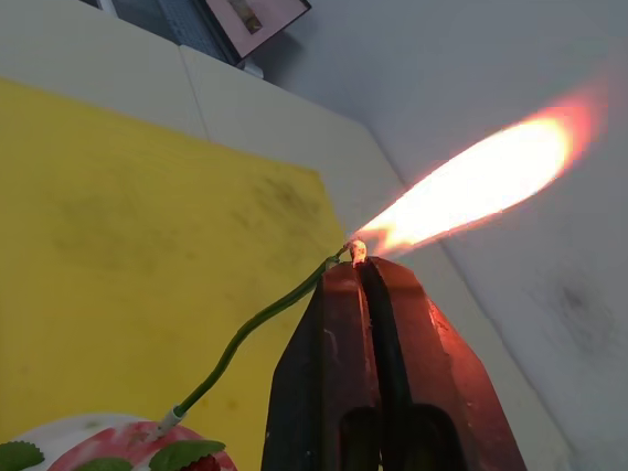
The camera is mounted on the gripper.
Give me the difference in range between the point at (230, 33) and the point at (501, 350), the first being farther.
Roughly 44.0 centimetres farther from the camera.
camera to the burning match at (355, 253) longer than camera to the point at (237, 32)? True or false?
false
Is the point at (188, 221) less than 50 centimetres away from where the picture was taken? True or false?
true
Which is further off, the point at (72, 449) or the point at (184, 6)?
The point at (184, 6), it's more distant.
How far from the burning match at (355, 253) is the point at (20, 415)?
Best guess: 18.4 centimetres.
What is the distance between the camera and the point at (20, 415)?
Close to 19.4 centimetres.
